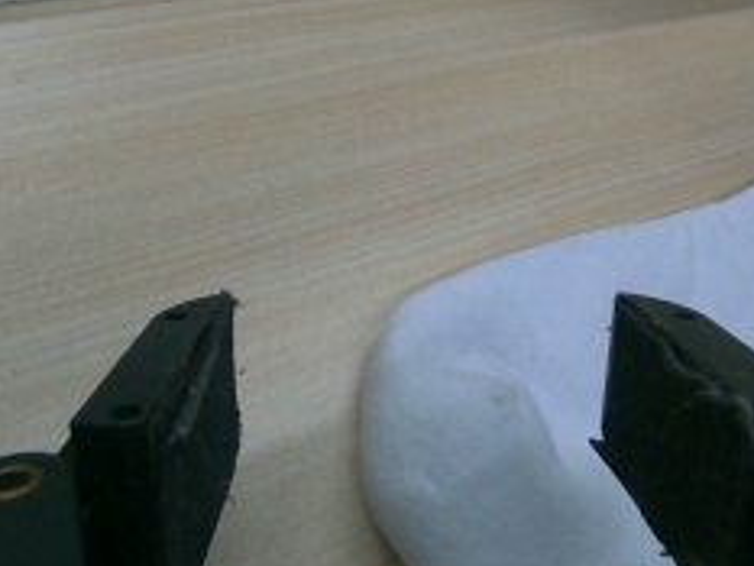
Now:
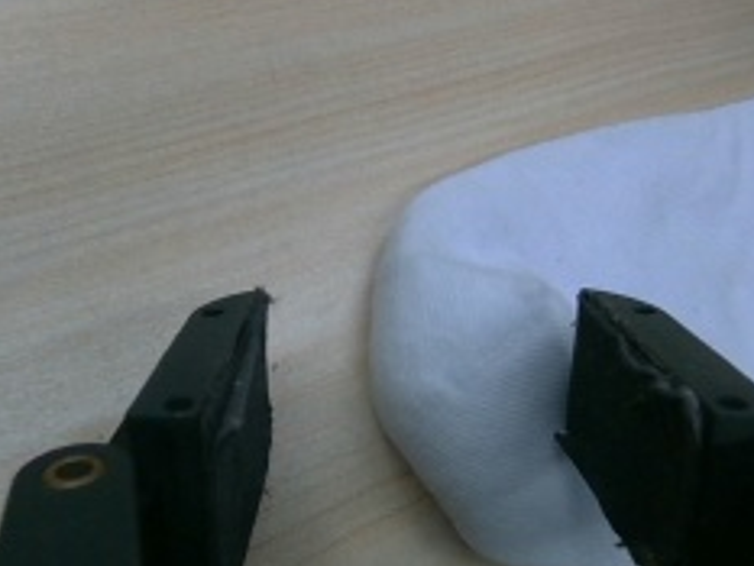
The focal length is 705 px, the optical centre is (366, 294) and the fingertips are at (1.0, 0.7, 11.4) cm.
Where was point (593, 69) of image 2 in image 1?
[560, 182]
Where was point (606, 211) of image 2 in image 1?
[574, 312]
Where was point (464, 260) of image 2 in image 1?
[444, 365]
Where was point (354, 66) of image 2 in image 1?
[343, 185]
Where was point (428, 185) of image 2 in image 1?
[412, 293]
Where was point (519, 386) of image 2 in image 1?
[497, 476]
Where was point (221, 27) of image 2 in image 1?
[226, 154]
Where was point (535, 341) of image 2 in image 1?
[509, 440]
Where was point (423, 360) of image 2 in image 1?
[406, 460]
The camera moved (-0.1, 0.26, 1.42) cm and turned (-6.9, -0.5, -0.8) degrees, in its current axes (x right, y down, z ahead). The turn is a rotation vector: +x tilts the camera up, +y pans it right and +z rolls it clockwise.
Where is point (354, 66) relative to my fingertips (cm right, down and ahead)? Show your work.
Same point in image 1: (343, 185)
Lens distortion: small
Corrected for the turn = (343, 185) rotated by (6.9, 0.5, 0.8) degrees = (351, 96)
Disparity in y = 96 - 66 = 30 px
Pixels from centre = 96 - 294 = -198 px
Depth = (focal length * move down - pixels from centre * move ahead) / disparity = (705 * 0.26 - (-198) * 1.42) / 30 = (183.3 - (-281.16)) / 30 = 464.46 / 30 = 15.5 cm
Right of the camera = (x - centre x) * depth / focal length = (354 - 366) * 15.5 / 705 = -0.3 cm
Down from the camera = (y - centre y) * depth / focal length = (66 - 294) * 15.5 / 705 = -5.0 cm
Offset = (right, down, depth) - fingertips = (-0.3, -5.0, 15.5) - (1.0, 0.7, 11.4) = (-1.3, -5.7, 4.1) cm
Is that point where the fingertips would close? no
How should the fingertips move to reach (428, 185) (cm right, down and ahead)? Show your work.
Same point in image 1: (412, 293)
Lens distortion: small
Corrected for the turn = (412, 293) rotated by (6.9, 0.5, 0.8) degrees = (419, 208)
Disparity in y = 208 - 185 = 23 px
Pixels from centre = 208 - 294 = -86 px
Depth = (focal length * move down - pixels from centre * move ahead) / disparity = (705 * 0.26 - (-86) * 1.42) / 23 = (183.3 - (-122.12)) / 23 = 305.42 / 23 = 13.3 cm
Right of the camera = (x - centre x) * depth / focal length = (428 - 366) * 13.3 / 705 = 1.2 cm
Down from the camera = (y - centre y) * depth / focal length = (185 - 294) * 13.3 / 705 = -2.1 cm
Offset = (right, down, depth) - fingertips = (1.2, -2.1, 13.3) - (1.0, 0.7, 11.4) = (0.2, -2.8, 1.9) cm
Is that point where the fingertips would close? no
